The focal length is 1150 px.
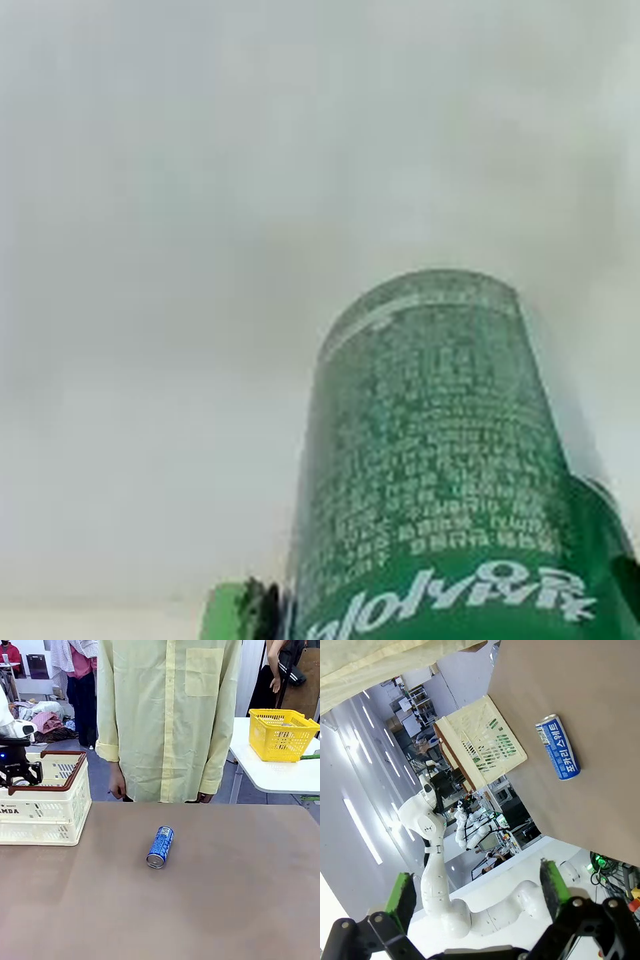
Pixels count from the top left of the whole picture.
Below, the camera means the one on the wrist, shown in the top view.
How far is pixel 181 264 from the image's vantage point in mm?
268

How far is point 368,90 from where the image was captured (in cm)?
25.6

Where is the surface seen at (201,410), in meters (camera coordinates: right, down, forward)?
(-0.029, 0.022, 0.279)

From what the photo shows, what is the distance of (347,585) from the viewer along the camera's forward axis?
0.131m

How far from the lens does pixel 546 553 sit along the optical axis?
0.129 m

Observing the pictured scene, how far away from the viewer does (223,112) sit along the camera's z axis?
25.7 cm

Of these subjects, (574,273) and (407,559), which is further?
(574,273)

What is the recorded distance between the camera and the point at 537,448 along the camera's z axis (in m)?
0.156

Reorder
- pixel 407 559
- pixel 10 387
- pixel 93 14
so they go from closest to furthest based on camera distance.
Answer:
pixel 407 559 → pixel 93 14 → pixel 10 387

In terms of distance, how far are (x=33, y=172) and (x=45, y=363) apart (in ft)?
0.152

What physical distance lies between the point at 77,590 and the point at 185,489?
0.141ft

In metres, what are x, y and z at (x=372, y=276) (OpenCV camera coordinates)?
(0.012, -0.010, 0.269)

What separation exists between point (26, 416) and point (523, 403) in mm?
152

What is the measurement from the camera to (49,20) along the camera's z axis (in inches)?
9.88

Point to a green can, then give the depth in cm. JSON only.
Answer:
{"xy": [451, 489], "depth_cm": 14.3}

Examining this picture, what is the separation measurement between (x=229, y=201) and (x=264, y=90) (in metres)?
0.027

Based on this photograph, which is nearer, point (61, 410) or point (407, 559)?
point (407, 559)

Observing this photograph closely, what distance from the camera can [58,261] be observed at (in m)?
0.268
